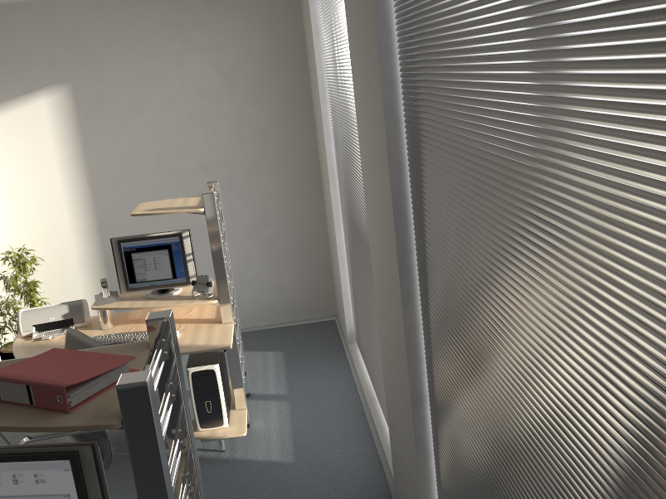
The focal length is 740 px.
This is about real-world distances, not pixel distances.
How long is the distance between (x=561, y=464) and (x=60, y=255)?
5.53 metres

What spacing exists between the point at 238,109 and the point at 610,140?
5260 millimetres

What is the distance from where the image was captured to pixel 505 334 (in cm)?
177

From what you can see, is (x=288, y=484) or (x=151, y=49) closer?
(x=288, y=484)

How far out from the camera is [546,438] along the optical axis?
1581 millimetres

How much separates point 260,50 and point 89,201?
6.30 ft

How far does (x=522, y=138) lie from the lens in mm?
1471

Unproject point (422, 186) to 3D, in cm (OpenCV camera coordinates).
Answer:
(31, -21, 252)

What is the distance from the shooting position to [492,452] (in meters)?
2.05

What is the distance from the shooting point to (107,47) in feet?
19.4

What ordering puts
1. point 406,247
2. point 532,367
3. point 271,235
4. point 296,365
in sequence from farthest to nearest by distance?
point 271,235, point 296,365, point 406,247, point 532,367

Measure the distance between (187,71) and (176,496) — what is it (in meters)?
3.46

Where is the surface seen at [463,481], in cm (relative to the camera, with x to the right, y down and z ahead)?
(44, 78, 249)

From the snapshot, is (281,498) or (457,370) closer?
(457,370)

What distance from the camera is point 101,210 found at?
6.21 meters

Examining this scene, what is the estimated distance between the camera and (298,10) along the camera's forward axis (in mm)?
5994

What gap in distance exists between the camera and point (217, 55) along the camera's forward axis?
601cm

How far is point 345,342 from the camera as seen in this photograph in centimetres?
597

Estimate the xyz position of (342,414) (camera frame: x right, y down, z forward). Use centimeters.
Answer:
(6, 108, 482)

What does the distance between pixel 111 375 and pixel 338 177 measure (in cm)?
368

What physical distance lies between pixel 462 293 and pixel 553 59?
0.99 meters

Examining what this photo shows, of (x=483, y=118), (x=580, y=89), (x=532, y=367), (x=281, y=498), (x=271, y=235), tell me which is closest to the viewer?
(x=580, y=89)
